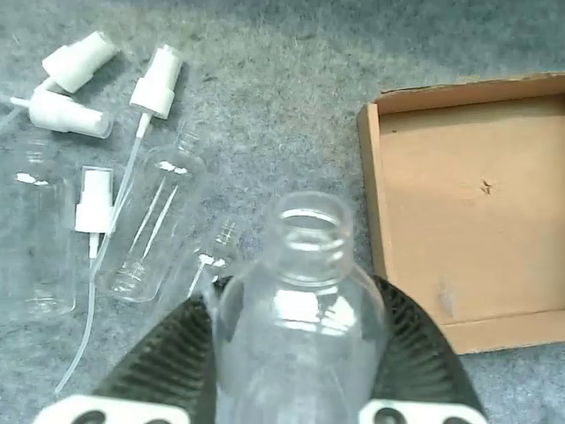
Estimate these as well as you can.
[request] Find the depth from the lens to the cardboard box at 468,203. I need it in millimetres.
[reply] The camera is 264 millimetres from the cardboard box at 468,203.
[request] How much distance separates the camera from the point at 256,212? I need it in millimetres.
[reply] 263 millimetres, roughly.
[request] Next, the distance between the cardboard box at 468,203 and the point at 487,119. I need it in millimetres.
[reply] About 56 millimetres, straight-line.
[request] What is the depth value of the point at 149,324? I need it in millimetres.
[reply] The camera is 267 millimetres from the point at 149,324.
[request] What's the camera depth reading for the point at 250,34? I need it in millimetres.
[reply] Somewhere near 253 millimetres.
